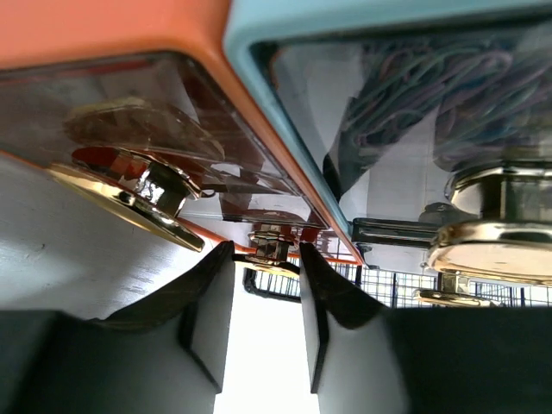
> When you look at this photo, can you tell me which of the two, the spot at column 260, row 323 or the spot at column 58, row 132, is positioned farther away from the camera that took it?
spot at column 260, row 323
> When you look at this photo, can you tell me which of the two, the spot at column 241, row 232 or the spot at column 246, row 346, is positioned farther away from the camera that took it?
spot at column 246, row 346
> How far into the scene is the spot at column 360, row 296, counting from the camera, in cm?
8.4
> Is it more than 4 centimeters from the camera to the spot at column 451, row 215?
yep
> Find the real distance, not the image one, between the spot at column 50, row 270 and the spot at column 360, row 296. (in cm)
8.8
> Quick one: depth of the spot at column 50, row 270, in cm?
9.7
